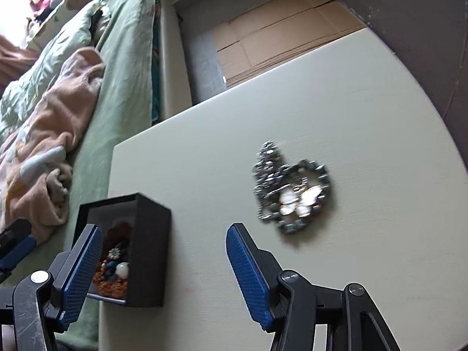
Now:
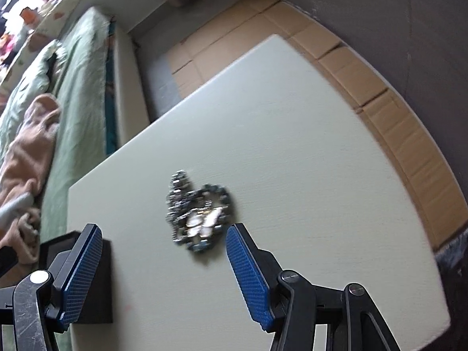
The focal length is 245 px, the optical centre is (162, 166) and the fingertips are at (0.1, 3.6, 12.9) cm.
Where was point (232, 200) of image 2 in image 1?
[331, 180]
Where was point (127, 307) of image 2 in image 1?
[185, 289]
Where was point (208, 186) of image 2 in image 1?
[305, 161]
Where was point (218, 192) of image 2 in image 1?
[317, 169]
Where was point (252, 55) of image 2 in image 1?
[343, 42]
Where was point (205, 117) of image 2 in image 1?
[297, 91]
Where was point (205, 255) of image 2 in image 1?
[296, 236]
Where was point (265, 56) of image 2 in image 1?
[357, 45]
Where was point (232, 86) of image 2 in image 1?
[323, 66]
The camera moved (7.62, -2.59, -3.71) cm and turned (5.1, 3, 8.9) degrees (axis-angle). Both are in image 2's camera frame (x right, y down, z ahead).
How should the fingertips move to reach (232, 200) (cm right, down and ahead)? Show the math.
Same point in image 1: (331, 180)
Lens distortion: too large to triangulate
Depth ~ 22.8 cm
Right of the camera ~ 6.7 cm
Down from the camera ~ 3.3 cm
From the fingertips = (right, down, depth) - fingertips = (6.7, 3.3, 22.8) - (0.1, 3.6, 12.9) = (6.6, -0.3, 9.9) cm
Between the fingers? no
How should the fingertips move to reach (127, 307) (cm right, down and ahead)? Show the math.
Same point in image 1: (185, 289)
Lens distortion: too large to triangulate
Depth ~ 25.7 cm
Right of the camera ~ -4.2 cm
Down from the camera ~ 16.9 cm
From the fingertips = (right, down, depth) - fingertips = (-4.2, 16.9, 25.7) - (0.1, 3.6, 12.9) = (-4.3, 13.3, 12.8) cm
Between the fingers? no
